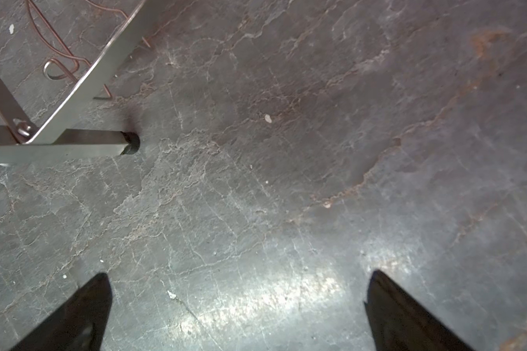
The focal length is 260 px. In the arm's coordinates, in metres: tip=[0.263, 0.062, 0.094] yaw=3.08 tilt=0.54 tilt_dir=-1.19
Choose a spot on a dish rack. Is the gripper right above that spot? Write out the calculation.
Dish rack: pixel (7, 141)
Spot straight below the gripper: (268, 225)
Error right in the image ≈ -0.100 m
Error up in the image ≈ 0.051 m
Image right, in the arm's axes = (cos(yaw), sin(yaw)) = (cos(3.08), sin(3.08)) = (-0.998, 0.062)
Image up, in the arm's axes = (-sin(yaw), cos(yaw)) = (-0.062, -0.998)
Move = error right * image right + error up * image up = -0.100 * (-0.998, 0.062) + 0.051 * (-0.062, -0.998) = (0.097, -0.057) m
New position = tip + move = (0.263, 0.062) + (0.097, -0.057) = (0.360, 0.005) m
Length of the move = sqrt(0.097^2 + (-0.057)^2) = 0.113 m
Lined up (within 0.02 m)? 0.113 >= 0.02, so no
